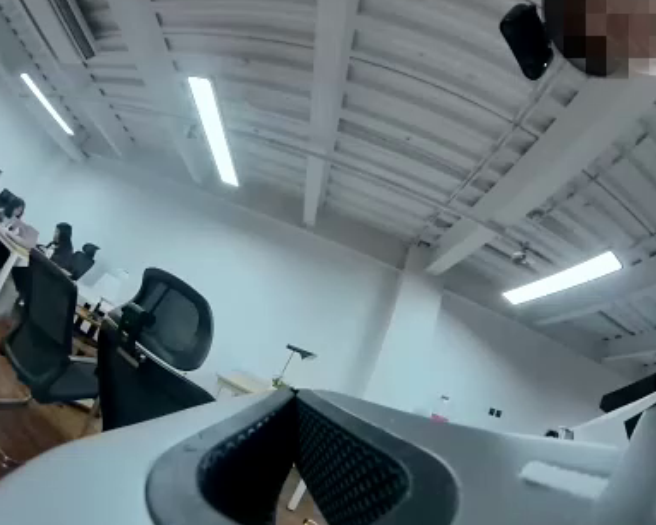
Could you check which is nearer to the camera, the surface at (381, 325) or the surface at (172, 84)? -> The surface at (172, 84).
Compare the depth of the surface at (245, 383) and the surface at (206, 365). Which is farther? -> The surface at (206, 365).
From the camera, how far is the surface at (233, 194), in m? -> 3.21 metres.
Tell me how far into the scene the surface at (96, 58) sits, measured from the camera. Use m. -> 1.79 metres.
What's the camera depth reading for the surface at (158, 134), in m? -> 2.94 metres.
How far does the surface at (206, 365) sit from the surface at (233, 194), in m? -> 2.18 metres.
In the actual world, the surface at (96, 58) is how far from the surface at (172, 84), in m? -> 1.29 metres.
